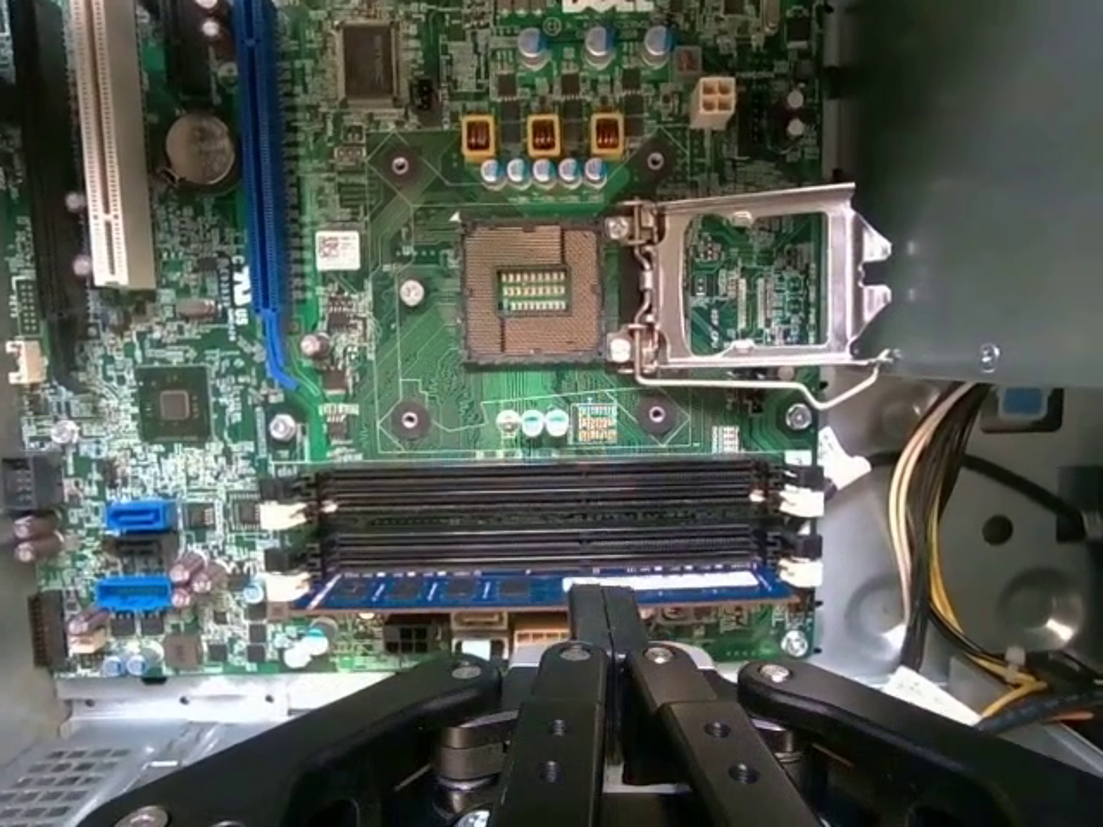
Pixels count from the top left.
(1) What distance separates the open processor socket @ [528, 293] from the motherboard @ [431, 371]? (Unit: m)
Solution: 0.037 m
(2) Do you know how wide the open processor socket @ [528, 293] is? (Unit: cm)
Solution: 4.0 cm
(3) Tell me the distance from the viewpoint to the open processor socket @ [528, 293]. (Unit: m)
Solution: 0.203 m
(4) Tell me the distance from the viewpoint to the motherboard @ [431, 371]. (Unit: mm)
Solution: 206 mm
